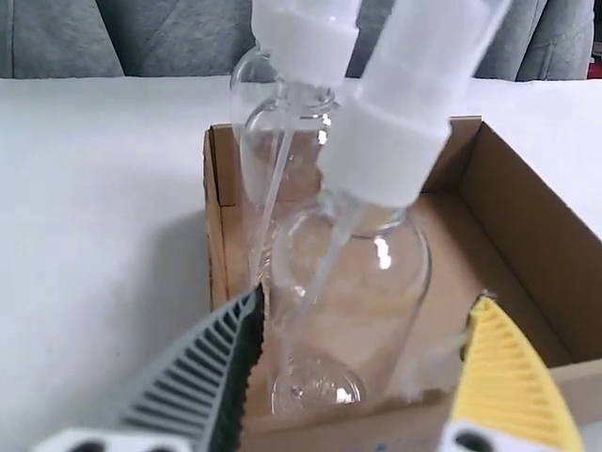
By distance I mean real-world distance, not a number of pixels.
Q1. What's the length of the vector from the spot at [140, 241] to the spot at [368, 325]? Use a full sentence.
A1. The vector from the spot at [140, 241] to the spot at [368, 325] has a length of 20 cm.

Q2. Tell me: the spot at [140, 241] or the spot at [517, 341], which is nearer the camera? Use a full sentence.
A2. Between the spot at [140, 241] and the spot at [517, 341], the one that comes first in depth is the spot at [517, 341].

Q3. What is the depth value of the spot at [533, 253]? Use a full sentence.
A3. The distance from the camera to the spot at [533, 253] is 25 cm.

Q4. How far does the spot at [368, 325] lie from the point of view of this shot? Use a full sentence.
A4. The depth of the spot at [368, 325] is 12 cm.

Q5. Tell me the distance between the camera and the spot at [375, 263]. Use a full sentence.
A5. The distance from the camera to the spot at [375, 263] is 11 cm.

Q6. I'm checking: the spot at [128, 269] further than 60 cm from the camera? (yes/no)
A6. No.

Q7. How far off is the spot at [128, 269] from the spot at [533, 253]? Use a full sentence.
A7. The spot at [128, 269] lies at a distance from the spot at [533, 253] of about 24 cm.

